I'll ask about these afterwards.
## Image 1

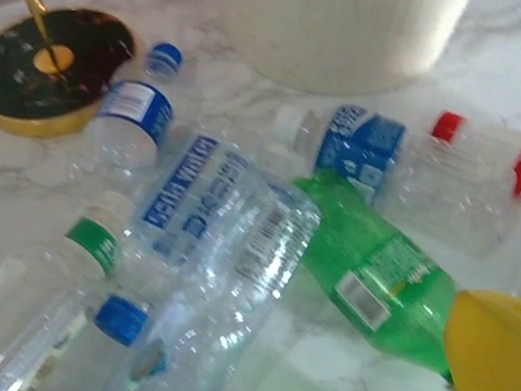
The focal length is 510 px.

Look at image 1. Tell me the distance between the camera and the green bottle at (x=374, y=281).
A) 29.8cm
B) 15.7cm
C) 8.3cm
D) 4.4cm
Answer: A)
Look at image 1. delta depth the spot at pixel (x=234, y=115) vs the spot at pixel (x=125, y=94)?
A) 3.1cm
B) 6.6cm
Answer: B)
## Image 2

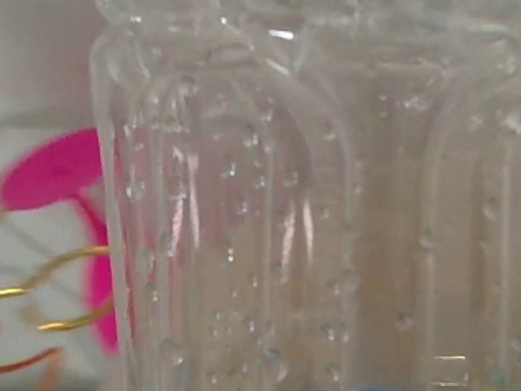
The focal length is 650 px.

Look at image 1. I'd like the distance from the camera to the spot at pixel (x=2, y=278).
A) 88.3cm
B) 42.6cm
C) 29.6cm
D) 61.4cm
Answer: C)
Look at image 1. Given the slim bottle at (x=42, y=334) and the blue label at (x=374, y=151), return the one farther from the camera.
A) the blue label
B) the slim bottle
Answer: A)
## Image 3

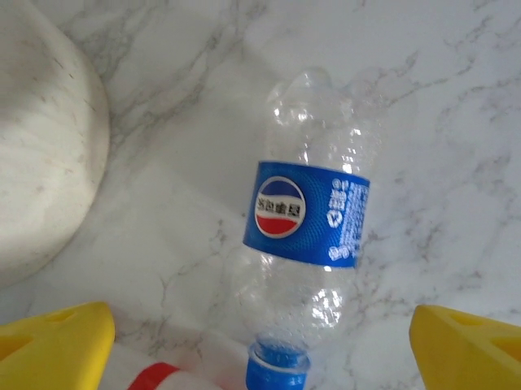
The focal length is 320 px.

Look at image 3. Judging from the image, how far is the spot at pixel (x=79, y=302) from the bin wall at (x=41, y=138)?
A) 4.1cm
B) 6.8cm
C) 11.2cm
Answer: C)
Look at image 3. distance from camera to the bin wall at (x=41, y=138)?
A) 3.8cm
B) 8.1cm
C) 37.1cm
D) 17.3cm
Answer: D)
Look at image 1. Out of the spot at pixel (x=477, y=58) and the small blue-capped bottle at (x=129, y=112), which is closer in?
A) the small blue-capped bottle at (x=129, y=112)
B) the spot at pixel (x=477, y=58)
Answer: A)
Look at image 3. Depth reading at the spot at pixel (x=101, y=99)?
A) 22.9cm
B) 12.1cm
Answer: A)
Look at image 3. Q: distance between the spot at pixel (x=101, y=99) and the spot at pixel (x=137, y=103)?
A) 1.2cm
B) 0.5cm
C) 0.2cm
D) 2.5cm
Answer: D)
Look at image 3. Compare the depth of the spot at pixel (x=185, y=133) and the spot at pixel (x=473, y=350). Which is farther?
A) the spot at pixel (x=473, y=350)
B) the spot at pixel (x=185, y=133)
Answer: B)
